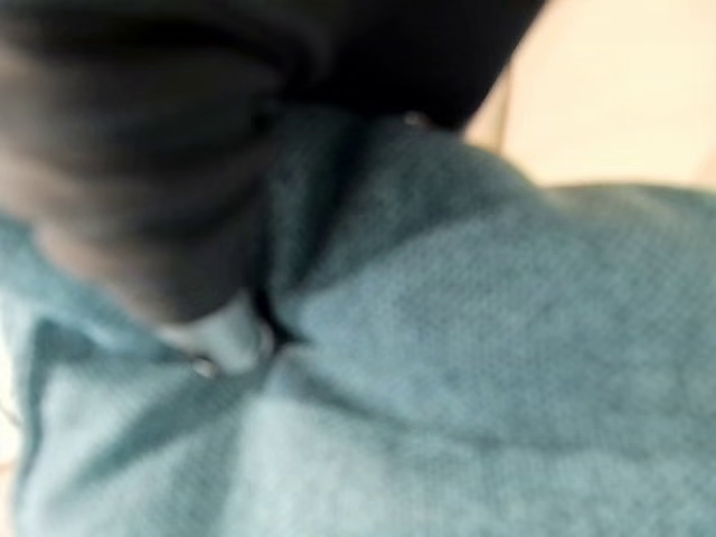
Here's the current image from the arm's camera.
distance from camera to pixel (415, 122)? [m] I'd estimate 0.096 m.
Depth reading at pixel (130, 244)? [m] Somewhere near 0.061 m.
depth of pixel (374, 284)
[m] It's about 0.077 m away.
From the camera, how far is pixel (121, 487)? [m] Around 0.094 m.
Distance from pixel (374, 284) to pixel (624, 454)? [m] Roughly 0.064 m.
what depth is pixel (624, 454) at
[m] About 0.075 m.
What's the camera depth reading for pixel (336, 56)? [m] Approximately 0.073 m.
